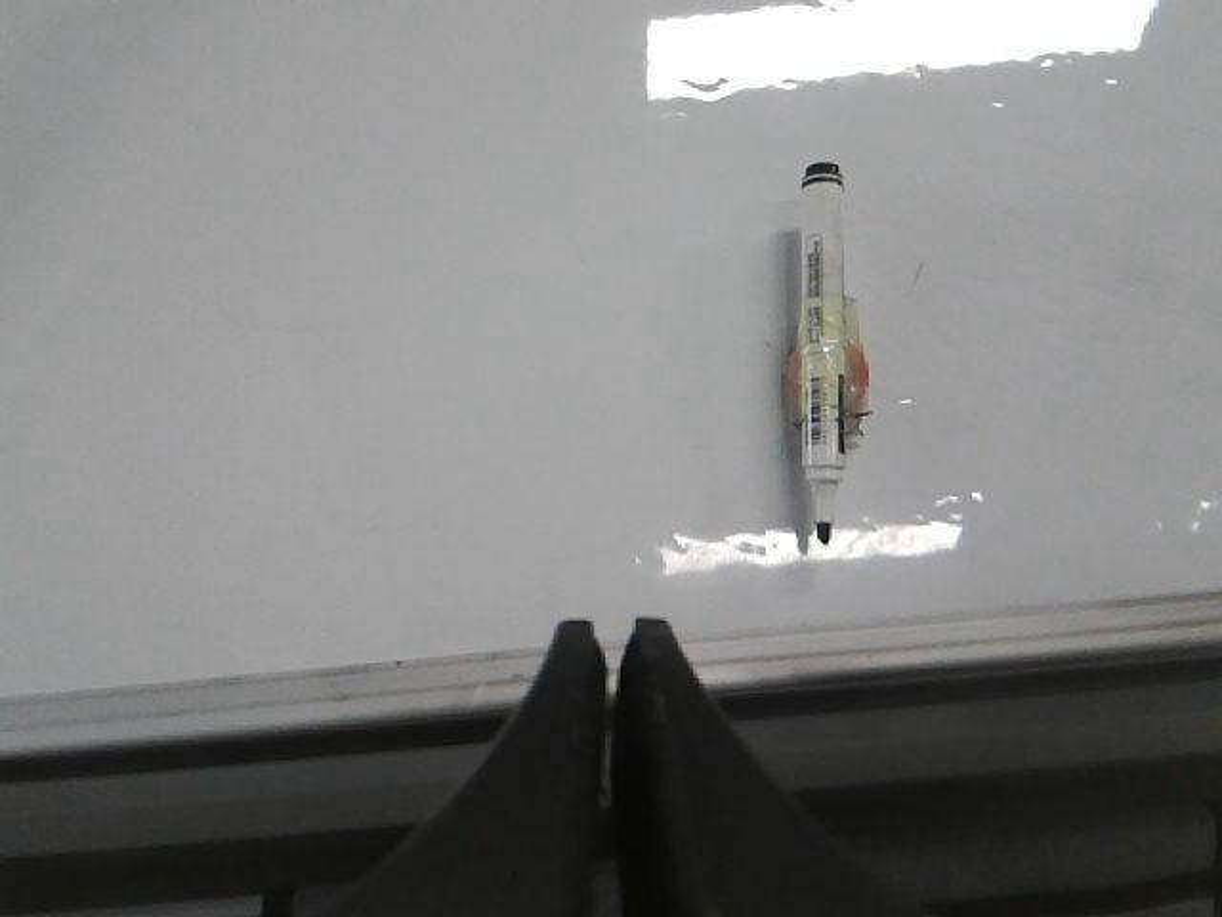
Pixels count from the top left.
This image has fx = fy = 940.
**Question:** For my lab report, what is the width of the marker at (x=825, y=314)? In millimetres, please.
**Answer:** 16 millimetres, roughly.

**Question:** i need the depth for the marker at (x=825, y=314)
In millimetres, please.
**Answer:** 331 millimetres.

**Question:** Please, the length of the marker at (x=825, y=314)? In millimetres, please.
**Answer:** My estimate is 137 millimetres.

